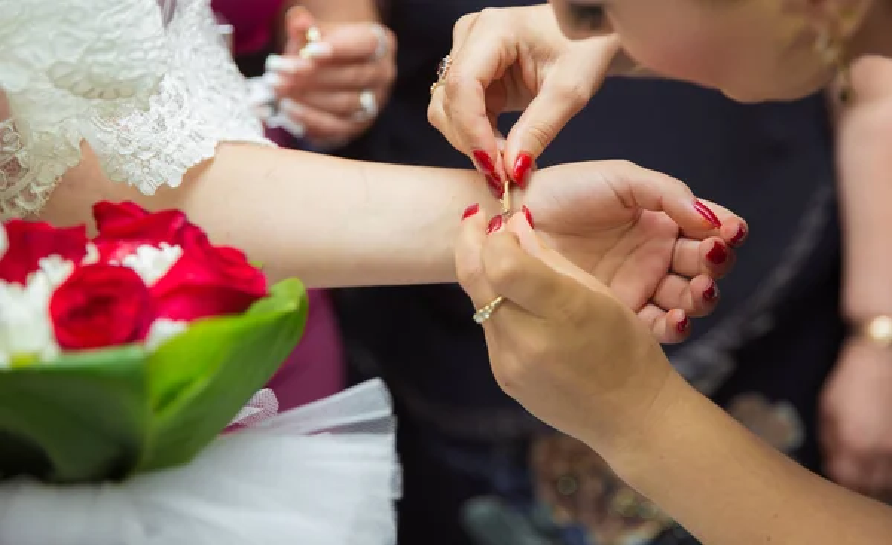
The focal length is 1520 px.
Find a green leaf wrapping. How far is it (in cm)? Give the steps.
Pixel: (217, 373)
Edges: (140, 468), (302, 285)
Apparent size = √((302 - 140)² + (468 - 285)²) = 244 px
Actual size ≈ 12.0 cm
Depth = focal length · actual size / apparent size = 1520 · 12.0 / 244 = 74.8 cm
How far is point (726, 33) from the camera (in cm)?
80.7
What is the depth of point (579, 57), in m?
0.961
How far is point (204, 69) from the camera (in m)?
1.033
